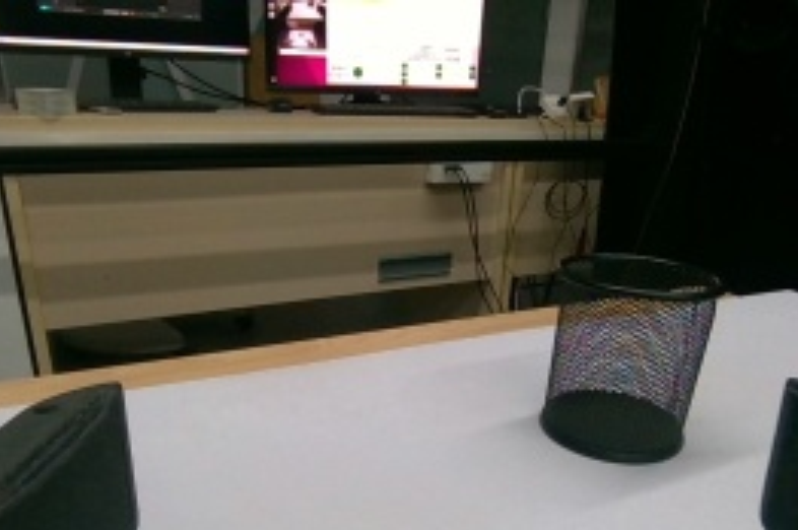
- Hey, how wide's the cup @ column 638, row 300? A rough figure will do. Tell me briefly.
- The real-world width of the cup @ column 638, row 300 is close to 8cm.
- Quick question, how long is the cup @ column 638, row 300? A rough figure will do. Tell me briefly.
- Taking its longest dimension, the cup @ column 638, row 300 measures about 12cm.
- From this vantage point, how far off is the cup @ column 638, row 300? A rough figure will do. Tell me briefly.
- Measured from the camera, the cup @ column 638, row 300 is 32cm away.
